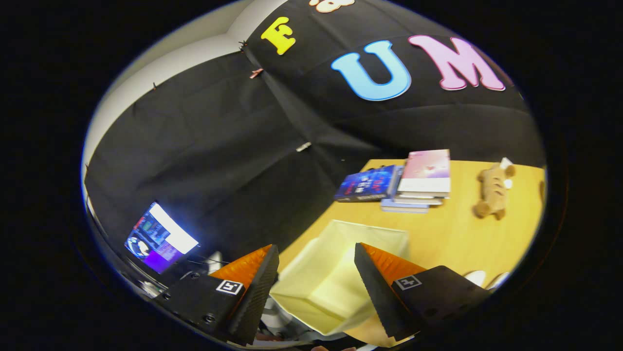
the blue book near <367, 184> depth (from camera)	633 millimeters
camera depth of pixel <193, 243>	610 millimeters
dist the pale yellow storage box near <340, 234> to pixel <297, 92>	967 millimeters
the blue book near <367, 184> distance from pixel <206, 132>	998 millimeters
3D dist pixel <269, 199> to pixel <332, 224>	713 millimeters
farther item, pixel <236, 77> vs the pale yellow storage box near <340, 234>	pixel <236, 77>
